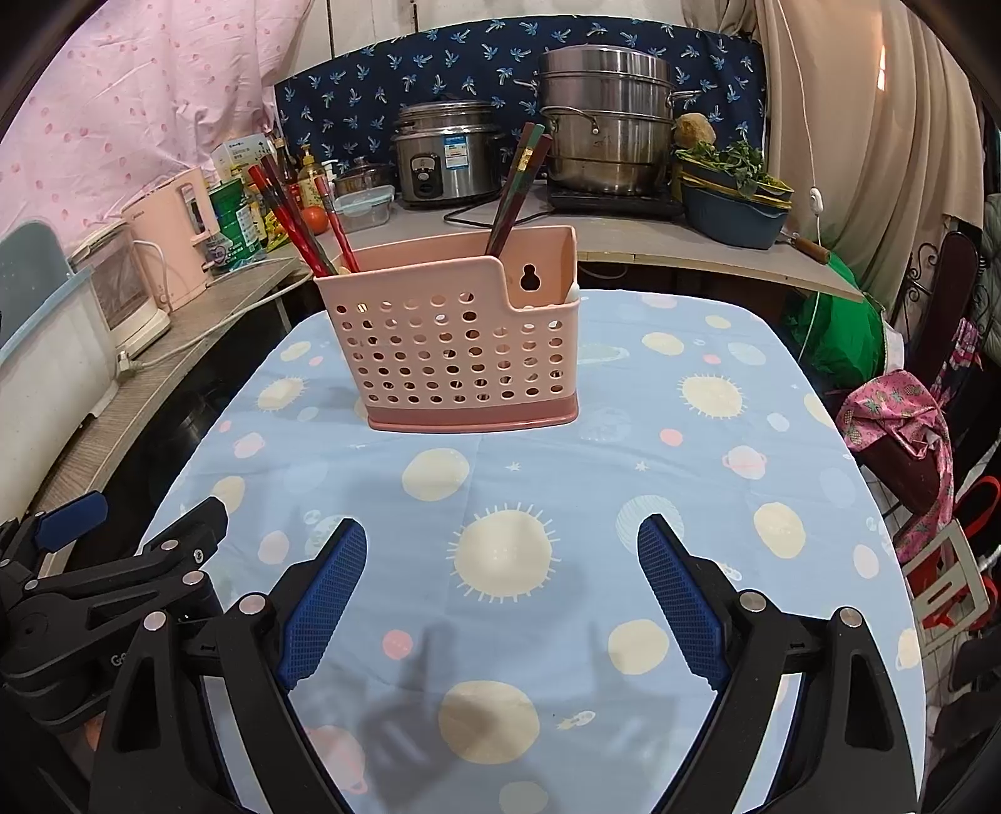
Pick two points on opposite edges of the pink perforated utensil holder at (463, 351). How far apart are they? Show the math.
Actual size ≈ 15.9 cm
Edge pixels: (443, 235), (459, 431)
Size in the image = √((459 - 443)² + (431 - 235)²) = 197 px
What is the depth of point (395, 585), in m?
0.23
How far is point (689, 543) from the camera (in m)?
0.22
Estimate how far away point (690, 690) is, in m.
0.16
